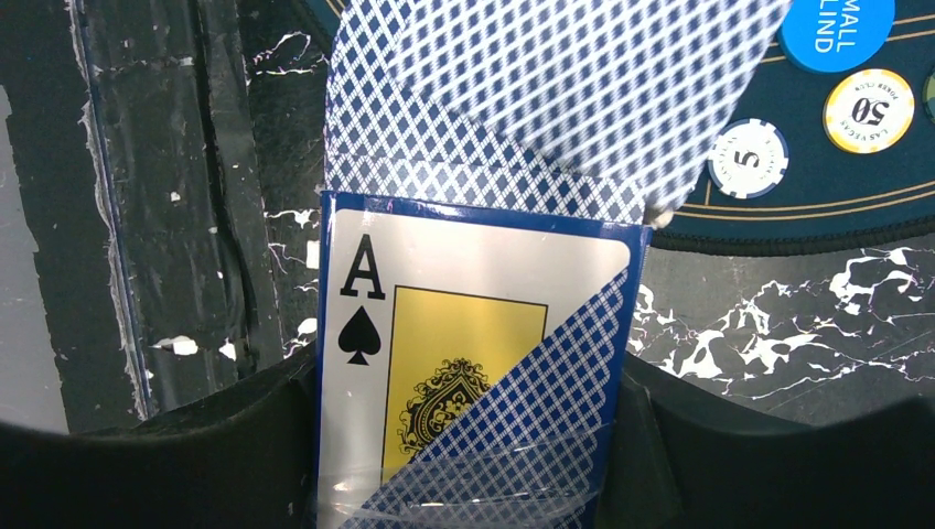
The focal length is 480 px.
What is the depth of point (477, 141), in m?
0.09
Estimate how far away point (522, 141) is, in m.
0.09
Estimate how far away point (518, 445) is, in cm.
9.7
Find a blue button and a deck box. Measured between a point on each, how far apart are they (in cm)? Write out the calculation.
Blue button: pixel (842, 28), depth ≈ 22.7 cm
Deck box: pixel (464, 364), depth ≈ 9.6 cm
Gap across the image ≈ 22.6 cm
Depth gap = 22.7 − 9.6 = 13.1 cm
Total distance = √(gap across the image² + depth gap²) = √(22.6² + 13.1²) = 26.1 cm
